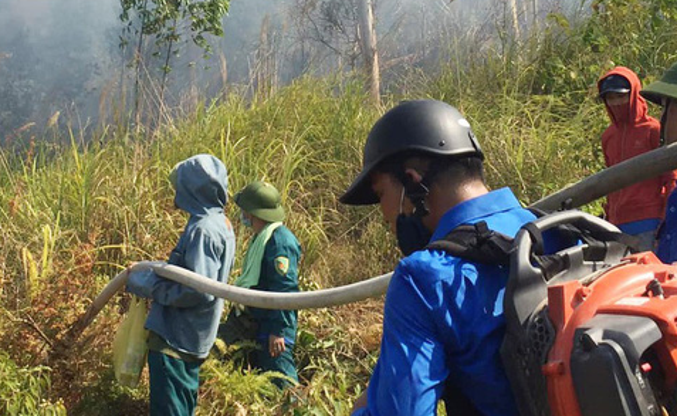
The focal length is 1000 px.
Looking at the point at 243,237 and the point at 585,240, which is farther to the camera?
the point at 243,237

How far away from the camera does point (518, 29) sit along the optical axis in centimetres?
957

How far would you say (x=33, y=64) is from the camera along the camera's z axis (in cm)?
2362

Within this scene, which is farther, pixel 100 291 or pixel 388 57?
pixel 388 57

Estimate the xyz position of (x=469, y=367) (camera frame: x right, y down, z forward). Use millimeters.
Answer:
(224, 274, 1811)

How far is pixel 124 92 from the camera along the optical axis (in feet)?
26.6

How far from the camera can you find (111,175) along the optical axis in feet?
21.7

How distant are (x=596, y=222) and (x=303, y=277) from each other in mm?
4801

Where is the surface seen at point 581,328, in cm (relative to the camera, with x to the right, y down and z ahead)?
(36, 18, 156)

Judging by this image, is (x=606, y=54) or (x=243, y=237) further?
(x=606, y=54)

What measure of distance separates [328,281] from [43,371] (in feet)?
8.07

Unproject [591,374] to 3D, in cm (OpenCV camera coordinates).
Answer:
(36, 24, 152)

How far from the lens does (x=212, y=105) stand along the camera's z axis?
7.89m

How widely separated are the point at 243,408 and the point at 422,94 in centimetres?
477

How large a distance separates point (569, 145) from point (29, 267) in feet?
12.3

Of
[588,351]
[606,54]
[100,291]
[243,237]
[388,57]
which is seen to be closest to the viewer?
[588,351]

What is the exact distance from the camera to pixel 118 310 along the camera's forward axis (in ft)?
17.3

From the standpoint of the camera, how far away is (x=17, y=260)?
592 cm

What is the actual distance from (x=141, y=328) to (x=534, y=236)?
10.0ft

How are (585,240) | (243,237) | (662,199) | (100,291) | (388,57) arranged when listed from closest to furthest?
(585,240)
(662,199)
(100,291)
(243,237)
(388,57)

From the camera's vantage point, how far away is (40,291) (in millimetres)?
5249

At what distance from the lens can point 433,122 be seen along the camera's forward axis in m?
2.00

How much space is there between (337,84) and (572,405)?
7144mm
